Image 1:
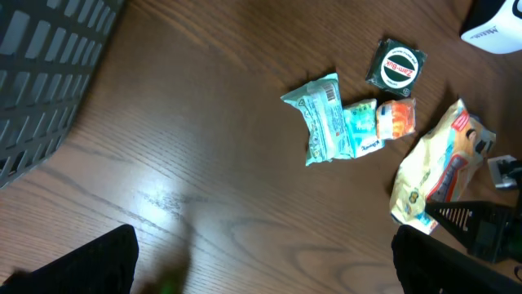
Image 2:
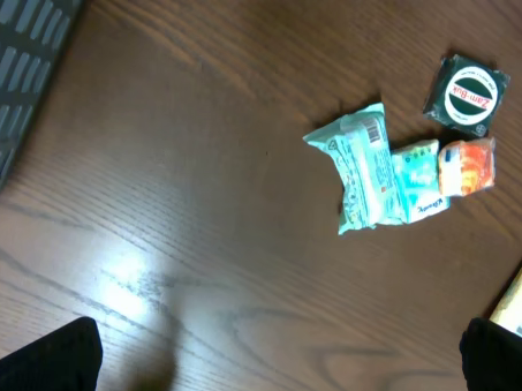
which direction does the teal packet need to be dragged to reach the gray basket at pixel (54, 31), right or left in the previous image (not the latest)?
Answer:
Left
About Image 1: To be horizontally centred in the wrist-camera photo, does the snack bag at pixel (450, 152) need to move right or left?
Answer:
Left
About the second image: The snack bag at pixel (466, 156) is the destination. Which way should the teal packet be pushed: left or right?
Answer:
Right
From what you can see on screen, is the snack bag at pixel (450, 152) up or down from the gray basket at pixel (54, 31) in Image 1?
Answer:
Down
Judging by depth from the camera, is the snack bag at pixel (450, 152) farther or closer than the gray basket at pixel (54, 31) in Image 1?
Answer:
Farther
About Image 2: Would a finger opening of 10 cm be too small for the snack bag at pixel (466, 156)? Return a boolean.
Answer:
False
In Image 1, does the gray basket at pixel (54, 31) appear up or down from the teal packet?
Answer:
Up
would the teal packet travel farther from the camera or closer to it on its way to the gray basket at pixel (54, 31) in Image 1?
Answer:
Closer
